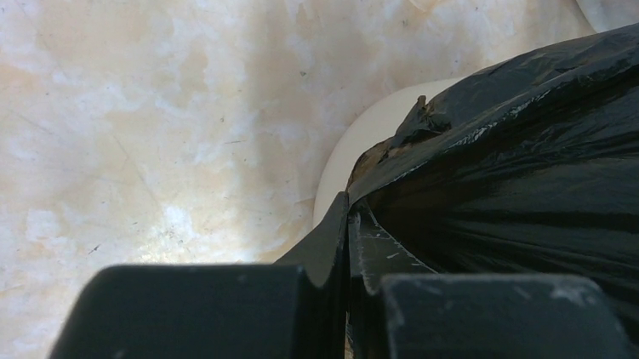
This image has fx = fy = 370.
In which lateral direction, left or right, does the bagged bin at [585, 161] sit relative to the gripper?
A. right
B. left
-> A
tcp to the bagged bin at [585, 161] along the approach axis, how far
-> 0.006 metres.
